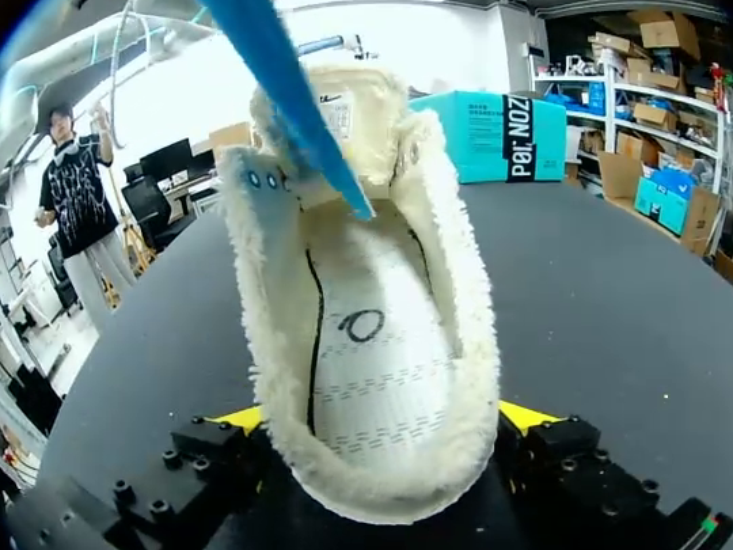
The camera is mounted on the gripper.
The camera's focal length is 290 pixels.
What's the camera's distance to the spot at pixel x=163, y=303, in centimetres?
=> The z-distance from the camera to the spot at pixel x=163, y=303 is 22.1 cm.
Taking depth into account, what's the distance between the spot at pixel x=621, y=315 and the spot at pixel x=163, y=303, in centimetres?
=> Measured in 3D, the distance from the spot at pixel x=621, y=315 to the spot at pixel x=163, y=303 is 36.7 cm.
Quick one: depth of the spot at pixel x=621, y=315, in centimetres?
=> Looking through the camera, the spot at pixel x=621, y=315 is about 12.5 cm away.
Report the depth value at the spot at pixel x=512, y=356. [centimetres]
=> From the lens, the spot at pixel x=512, y=356 is about 12.1 cm away.
